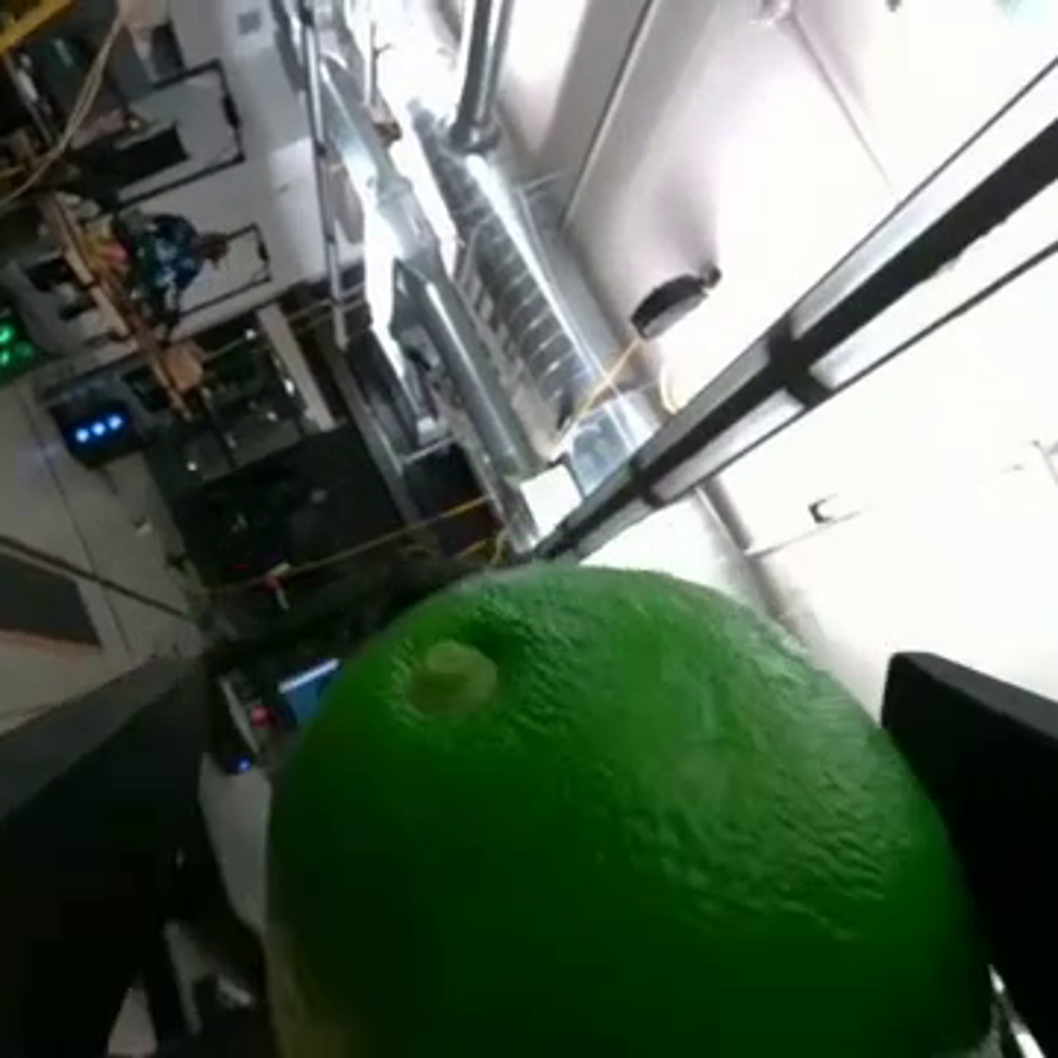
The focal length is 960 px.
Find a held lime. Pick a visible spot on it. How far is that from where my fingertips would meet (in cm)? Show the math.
Where the fingertips would meet: pixel (533, 704), depth ~ 11.0 cm
Held lime: pixel (615, 809), depth ~ 7.3 cm
Forward = object depth - fingertip depth = 7.3 - 11.0 = -3.7 cm
Right of the fingertips ~ 0.3 cm
Down from the fingertips ~ 0.2 cm
Total distance = sqrt(forward**2 + right**2 + down**2) = sqrt((-3.7)**2 + 0.3**2 + 0.2**2) = 3.7 cm
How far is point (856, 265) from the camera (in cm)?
175.5
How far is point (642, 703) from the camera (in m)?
0.08
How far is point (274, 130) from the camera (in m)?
5.04
